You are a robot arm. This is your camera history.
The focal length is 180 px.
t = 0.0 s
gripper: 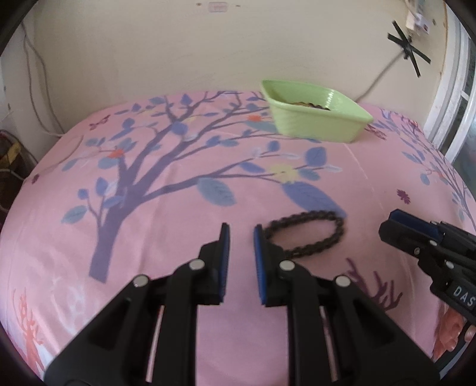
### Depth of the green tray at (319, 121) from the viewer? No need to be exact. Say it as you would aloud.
Two hundred eighteen millimetres

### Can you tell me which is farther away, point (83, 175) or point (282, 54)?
Point (282, 54)

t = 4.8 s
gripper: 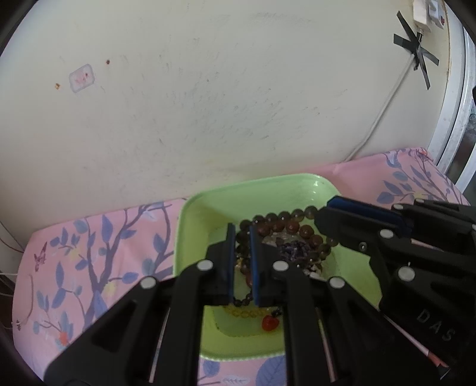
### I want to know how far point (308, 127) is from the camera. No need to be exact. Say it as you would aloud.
Two hundred twenty-two millimetres

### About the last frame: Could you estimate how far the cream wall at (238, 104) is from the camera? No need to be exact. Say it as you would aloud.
One hundred eighty-five millimetres

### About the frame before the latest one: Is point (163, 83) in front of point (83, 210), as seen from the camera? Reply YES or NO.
NO

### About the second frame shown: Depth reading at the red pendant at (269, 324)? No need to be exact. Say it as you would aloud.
One hundred twenty-five millimetres

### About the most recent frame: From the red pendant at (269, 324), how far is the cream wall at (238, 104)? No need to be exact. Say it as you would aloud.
Two hundred nineteen millimetres

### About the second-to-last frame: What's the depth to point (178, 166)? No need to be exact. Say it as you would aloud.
One hundred ninety-nine millimetres

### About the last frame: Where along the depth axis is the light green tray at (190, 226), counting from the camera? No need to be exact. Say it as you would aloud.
One hundred eighty-one millimetres

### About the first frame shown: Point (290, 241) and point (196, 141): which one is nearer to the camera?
Point (290, 241)

